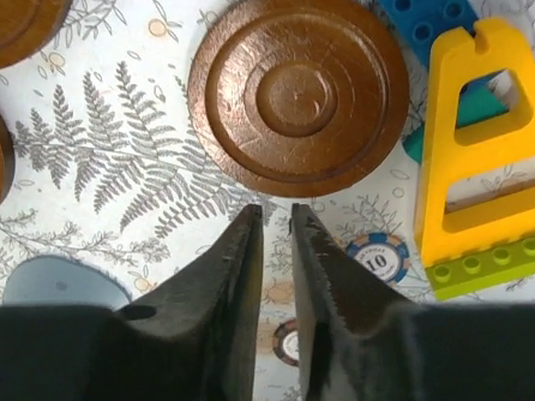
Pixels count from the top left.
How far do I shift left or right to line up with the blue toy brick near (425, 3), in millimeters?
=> It's 65 millimeters right.
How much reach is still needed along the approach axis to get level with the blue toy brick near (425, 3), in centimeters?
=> 11.4 centimeters ahead.
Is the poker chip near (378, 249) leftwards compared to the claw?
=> no
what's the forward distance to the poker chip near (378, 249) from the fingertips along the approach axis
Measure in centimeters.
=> Close to 6.8 centimeters.
